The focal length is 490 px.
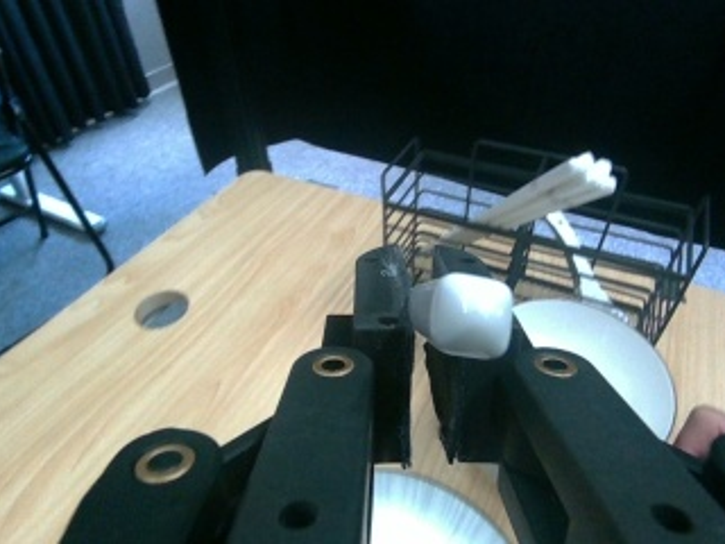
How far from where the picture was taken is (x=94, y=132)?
2154 millimetres

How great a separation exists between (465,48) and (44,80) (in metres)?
1.654

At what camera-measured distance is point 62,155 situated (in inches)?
78.70

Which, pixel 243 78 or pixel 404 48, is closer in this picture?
pixel 404 48

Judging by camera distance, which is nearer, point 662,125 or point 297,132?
point 662,125

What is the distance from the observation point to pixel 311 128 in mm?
1563

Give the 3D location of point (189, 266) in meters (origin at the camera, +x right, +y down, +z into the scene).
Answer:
(-0.178, -0.006, 0.508)

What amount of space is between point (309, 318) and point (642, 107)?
0.990m

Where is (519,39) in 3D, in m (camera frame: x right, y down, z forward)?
(0.358, -0.528, 1.109)

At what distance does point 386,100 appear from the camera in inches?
54.32

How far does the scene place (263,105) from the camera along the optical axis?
4.963 ft

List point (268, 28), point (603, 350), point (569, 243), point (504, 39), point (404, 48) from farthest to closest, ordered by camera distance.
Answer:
point (268, 28)
point (404, 48)
point (504, 39)
point (569, 243)
point (603, 350)

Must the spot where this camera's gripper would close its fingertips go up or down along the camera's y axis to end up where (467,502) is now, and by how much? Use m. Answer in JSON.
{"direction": "down", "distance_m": 0.125}

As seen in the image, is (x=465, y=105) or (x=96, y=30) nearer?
(x=465, y=105)

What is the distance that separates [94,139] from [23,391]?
2.025 m

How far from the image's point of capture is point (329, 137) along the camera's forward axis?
155.4cm

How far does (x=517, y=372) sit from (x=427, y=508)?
0.251m

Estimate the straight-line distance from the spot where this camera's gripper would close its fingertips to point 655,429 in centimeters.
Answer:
22.6

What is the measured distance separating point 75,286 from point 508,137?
1.257 meters

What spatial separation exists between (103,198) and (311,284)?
1.558 meters

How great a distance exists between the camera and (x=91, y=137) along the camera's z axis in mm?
2117

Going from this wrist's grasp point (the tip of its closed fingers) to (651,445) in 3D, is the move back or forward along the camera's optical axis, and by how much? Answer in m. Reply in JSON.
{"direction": "back", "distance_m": 0.057}

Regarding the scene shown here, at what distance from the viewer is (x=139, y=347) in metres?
0.429

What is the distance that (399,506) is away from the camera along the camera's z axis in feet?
0.967

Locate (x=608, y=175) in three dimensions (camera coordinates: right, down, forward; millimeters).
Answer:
(118, -46, 233)

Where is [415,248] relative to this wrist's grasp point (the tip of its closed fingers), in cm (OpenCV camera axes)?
(3.9, -3.0, 35.4)

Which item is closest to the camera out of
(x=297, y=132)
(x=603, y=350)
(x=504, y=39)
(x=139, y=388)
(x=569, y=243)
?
(x=603, y=350)
